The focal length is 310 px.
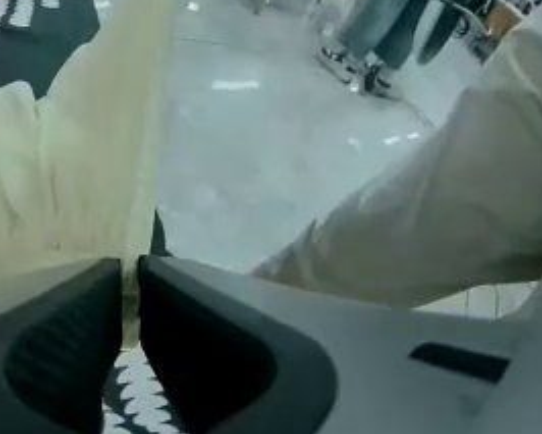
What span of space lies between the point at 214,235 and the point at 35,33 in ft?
2.381

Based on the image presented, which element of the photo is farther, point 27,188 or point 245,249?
point 245,249

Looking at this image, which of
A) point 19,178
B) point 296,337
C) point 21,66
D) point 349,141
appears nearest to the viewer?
point 296,337

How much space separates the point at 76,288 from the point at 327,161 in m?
1.311

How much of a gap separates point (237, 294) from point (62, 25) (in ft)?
2.349

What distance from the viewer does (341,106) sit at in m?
1.608

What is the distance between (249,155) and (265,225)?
0.271 m

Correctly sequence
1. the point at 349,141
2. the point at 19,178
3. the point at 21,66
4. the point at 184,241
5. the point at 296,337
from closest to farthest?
the point at 296,337
the point at 19,178
the point at 21,66
the point at 184,241
the point at 349,141

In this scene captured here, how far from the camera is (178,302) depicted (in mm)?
95

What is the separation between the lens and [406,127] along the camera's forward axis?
180.6 cm

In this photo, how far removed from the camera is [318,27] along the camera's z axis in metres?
2.074

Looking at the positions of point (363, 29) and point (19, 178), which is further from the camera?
point (363, 29)

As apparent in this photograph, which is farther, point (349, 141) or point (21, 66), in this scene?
point (349, 141)

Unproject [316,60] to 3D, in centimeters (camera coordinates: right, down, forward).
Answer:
(32.6, -88.6, 178.1)

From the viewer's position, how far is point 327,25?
2.168 metres

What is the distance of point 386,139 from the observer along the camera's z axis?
5.368ft

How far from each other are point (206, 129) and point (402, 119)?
1.251 m

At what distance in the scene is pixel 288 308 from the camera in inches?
3.46

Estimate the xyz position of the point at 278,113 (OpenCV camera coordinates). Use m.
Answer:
(0.049, -0.438, 1.354)

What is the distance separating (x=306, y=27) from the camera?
1.984 meters

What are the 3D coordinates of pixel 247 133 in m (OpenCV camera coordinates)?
(-0.078, -0.315, 1.203)

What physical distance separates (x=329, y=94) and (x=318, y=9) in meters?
1.241

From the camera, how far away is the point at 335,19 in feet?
7.587
